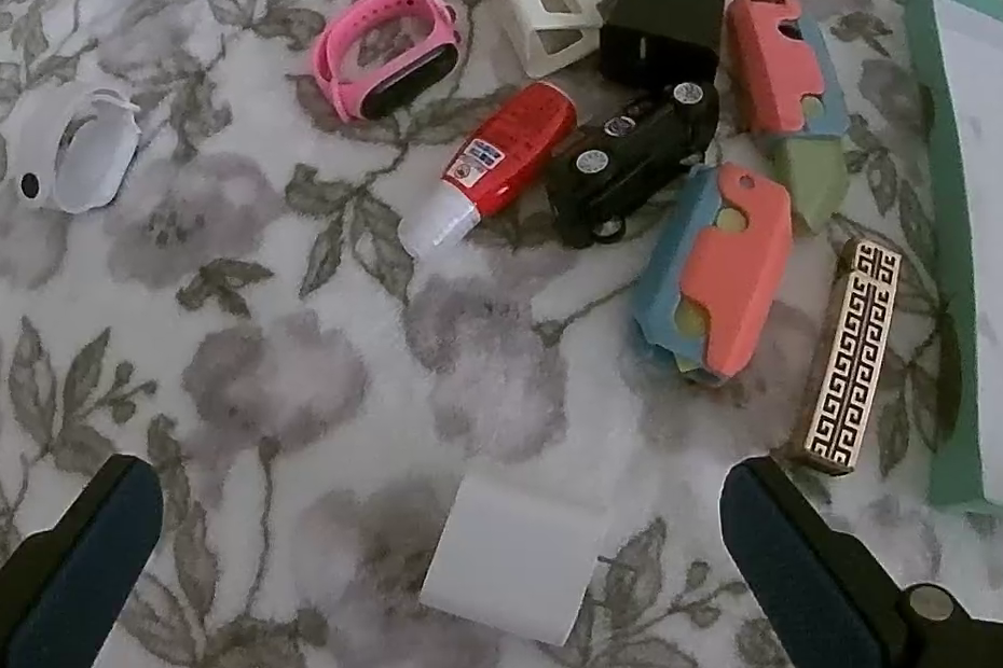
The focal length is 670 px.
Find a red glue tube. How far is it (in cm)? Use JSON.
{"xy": [503, 157], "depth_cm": 21.5}
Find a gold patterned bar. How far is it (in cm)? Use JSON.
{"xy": [862, 303], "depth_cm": 18.6}
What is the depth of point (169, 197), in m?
0.247
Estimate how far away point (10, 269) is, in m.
0.245
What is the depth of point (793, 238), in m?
0.212
